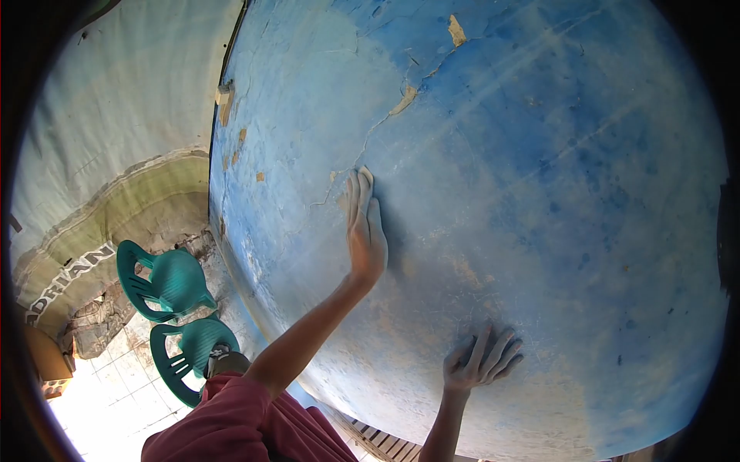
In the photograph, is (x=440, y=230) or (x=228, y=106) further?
(x=228, y=106)

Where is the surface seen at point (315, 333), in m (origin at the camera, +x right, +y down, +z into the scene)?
(-0.093, 0.149, 0.341)

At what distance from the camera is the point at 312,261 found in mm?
598

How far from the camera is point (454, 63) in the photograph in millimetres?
215

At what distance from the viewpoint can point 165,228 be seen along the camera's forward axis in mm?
1377

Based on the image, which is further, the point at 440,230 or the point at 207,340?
the point at 207,340

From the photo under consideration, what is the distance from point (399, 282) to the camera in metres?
0.41

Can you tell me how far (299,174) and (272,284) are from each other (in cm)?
59.7

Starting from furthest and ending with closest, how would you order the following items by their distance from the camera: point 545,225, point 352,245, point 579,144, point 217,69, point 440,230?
1. point 217,69
2. point 352,245
3. point 440,230
4. point 545,225
5. point 579,144

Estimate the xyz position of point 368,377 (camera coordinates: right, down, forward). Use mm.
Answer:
(-22, 458, 685)

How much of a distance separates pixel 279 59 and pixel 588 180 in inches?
24.79

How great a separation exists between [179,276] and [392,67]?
1.45 metres

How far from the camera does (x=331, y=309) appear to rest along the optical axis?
0.35 m

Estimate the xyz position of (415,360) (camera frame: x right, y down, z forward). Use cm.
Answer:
(9.0, 27.2, 47.3)

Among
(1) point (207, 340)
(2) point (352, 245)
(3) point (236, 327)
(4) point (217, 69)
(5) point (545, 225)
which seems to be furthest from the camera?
(3) point (236, 327)

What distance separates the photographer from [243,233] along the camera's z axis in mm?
986

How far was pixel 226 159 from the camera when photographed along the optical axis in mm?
840

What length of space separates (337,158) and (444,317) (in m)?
0.33

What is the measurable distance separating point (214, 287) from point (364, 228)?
1953 millimetres

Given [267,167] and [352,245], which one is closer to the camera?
[352,245]

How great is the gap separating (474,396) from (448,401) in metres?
0.07

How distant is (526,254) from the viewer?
0.25 meters

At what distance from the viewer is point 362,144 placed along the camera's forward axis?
35.7cm
